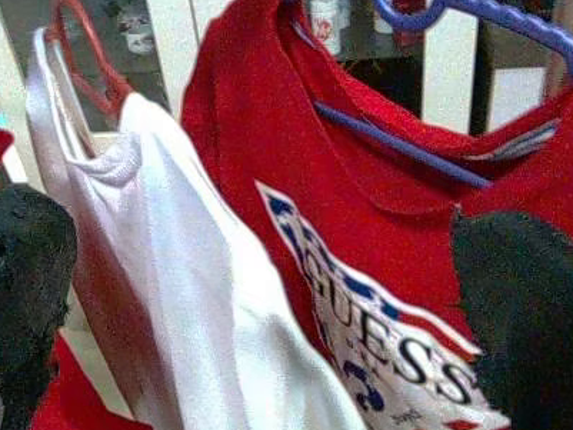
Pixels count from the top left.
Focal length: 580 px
[request] Point to a red shirt, then give the depth in centimetres.
[reply] (390, 335), 33.8cm
[request] Need depth of the spot at (520, 285) from the camera. [centimetres] Leave out the unit.
[reply] 8.8
